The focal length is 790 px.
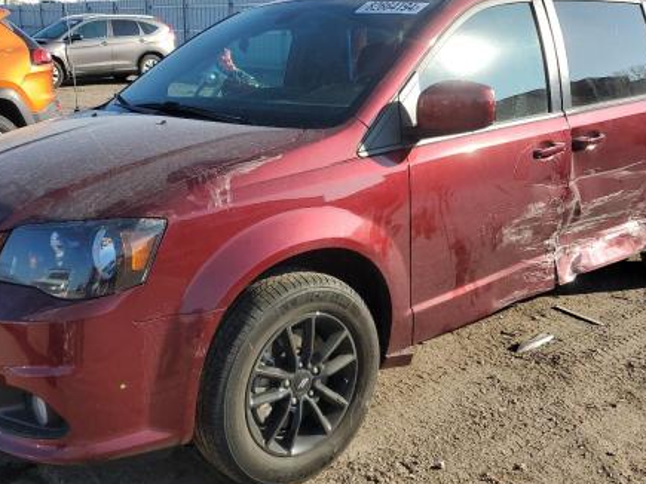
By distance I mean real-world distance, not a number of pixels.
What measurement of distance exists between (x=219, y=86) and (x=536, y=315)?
7.33 feet

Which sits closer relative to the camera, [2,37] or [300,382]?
[300,382]

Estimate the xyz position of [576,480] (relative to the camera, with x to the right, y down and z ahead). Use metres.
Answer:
(0.92, 0.87, 2.95)

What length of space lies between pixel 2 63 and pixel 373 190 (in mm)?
5405

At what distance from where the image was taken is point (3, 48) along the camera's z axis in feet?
23.5

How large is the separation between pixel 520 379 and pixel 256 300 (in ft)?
5.50

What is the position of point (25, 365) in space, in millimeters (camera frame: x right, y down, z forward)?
(-884, 369, 2344)

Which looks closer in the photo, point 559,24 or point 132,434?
point 132,434

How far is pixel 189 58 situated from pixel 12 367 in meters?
2.07

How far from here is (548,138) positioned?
12.0ft

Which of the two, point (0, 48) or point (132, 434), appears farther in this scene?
point (0, 48)

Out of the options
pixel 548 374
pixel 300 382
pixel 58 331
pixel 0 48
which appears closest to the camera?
pixel 58 331

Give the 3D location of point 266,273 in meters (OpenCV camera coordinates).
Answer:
(-0.19, 0.11, 2.70)

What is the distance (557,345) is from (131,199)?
8.32 feet

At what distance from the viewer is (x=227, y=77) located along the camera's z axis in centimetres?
363

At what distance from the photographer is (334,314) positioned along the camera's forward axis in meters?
2.84

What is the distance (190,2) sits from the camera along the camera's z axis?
96.3 ft

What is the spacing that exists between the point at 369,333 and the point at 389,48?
117 centimetres

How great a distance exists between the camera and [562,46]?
3.85 meters

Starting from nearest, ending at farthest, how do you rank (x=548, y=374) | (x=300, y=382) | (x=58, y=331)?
(x=58, y=331)
(x=300, y=382)
(x=548, y=374)

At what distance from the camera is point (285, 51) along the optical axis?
11.9 ft

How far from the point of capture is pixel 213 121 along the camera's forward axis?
3.24 meters

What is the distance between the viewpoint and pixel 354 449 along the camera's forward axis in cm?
313
